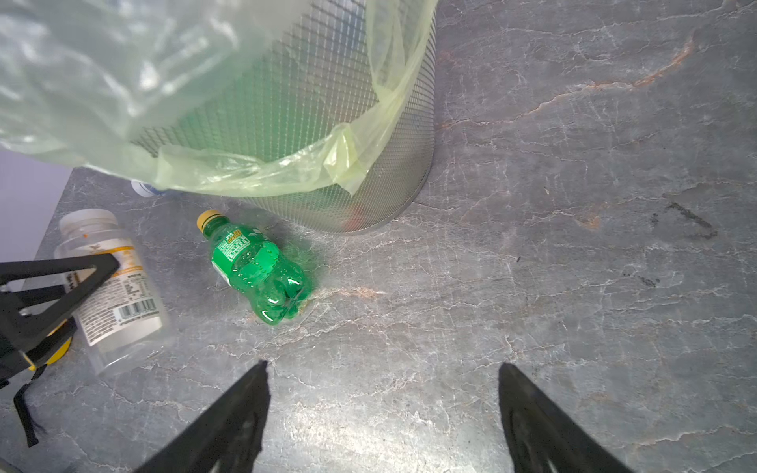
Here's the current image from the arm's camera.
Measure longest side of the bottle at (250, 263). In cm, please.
16.6 cm.
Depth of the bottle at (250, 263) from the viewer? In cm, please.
27.3 cm.
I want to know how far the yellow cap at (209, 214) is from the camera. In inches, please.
12.8 in.
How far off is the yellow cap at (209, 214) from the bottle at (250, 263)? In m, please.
0.106 m.
